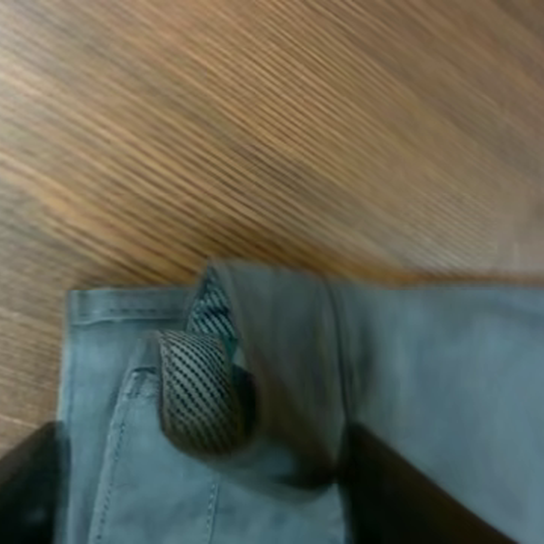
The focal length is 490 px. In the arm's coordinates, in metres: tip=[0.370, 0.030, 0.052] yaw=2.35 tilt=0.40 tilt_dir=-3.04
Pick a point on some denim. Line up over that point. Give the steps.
Denim: at (517, 384)
Spot straight below the gripper: (190, 421)
Gap right in the picture ≈ 0.150 m
Gap up in the picture ≈ -0.026 m (measured in the arm's xy plane; from this camera angle, the point appears above the landing spot)
Picture right, in the arm's axes = (cos(yaw), sin(yaw)) = (cos(2.35), sin(2.35)) = (-0.703, 0.711)
Picture up, in the arm's axes = (-sin(yaw), cos(yaw)) = (-0.711, -0.703)
Move = gap right × picture right + gap up × picture up = 0.150 × (-0.703, 0.711) + (-0.026) × (-0.711, -0.703) = (-0.087, 0.125) m
Goal = tip + move = (0.370, 0.030) + (-0.087, 0.125) = (0.283, 0.155) m
Distance to move = √((-0.087)² + 0.125²) = 0.152 m
Lined up before moving (within 0.02 m)? 0.152 ≥ 0.02, so no
